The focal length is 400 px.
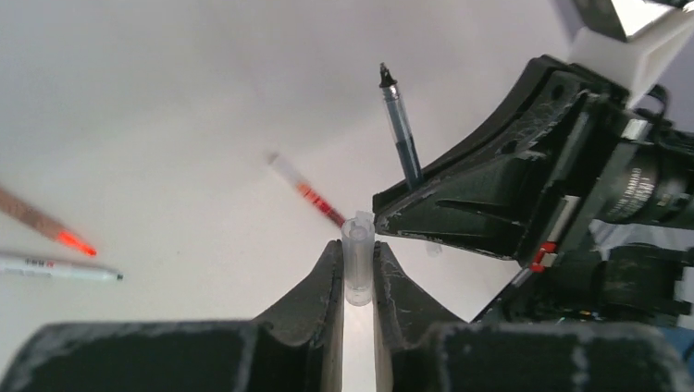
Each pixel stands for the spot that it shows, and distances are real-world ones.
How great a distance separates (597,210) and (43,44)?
1.226 ft

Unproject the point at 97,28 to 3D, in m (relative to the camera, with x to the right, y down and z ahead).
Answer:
(-0.189, -0.127, 0.309)

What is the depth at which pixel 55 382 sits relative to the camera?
1.25 inches

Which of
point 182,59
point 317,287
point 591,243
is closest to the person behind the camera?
point 317,287

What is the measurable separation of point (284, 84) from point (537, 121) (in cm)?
24.6

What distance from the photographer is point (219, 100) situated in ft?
1.125

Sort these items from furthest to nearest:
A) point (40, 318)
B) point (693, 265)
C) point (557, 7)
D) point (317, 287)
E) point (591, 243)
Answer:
point (557, 7) → point (591, 243) → point (693, 265) → point (40, 318) → point (317, 287)

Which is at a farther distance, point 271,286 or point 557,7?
point 557,7

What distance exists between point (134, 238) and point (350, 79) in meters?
0.242

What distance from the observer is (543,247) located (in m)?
0.203

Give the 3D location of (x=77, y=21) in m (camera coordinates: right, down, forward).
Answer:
(-0.200, -0.129, 0.303)

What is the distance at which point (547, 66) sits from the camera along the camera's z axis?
0.196 meters

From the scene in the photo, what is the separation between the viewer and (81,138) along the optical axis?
29.6 centimetres

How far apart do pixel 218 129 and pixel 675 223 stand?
1.064 feet

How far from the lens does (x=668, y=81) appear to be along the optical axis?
1.849 feet

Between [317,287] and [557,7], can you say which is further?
[557,7]

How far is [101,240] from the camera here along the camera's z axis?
29.4 centimetres

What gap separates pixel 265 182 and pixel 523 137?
0.227 meters

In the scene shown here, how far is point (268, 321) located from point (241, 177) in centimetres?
28.1

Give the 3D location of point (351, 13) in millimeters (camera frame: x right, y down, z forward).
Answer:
(5, -188, 412)

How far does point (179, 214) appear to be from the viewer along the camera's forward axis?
0.319 meters

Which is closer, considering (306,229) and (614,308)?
(306,229)

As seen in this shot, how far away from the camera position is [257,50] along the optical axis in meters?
0.363
